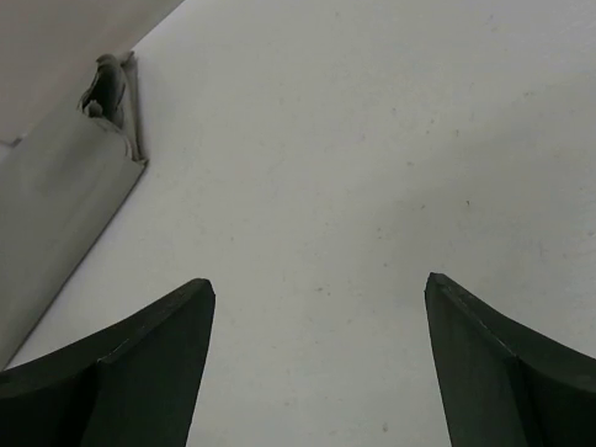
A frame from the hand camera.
Depth-wise, the point at (163, 101) exceeds the point at (467, 175) by 26 cm.
The point at (253, 32) appears at a camera distance of 44 cm.
Measured from the camera, the point at (383, 217) is 29 cm away.
Of the point at (11, 254) and the point at (230, 177), the one sitting further away is the point at (11, 254).
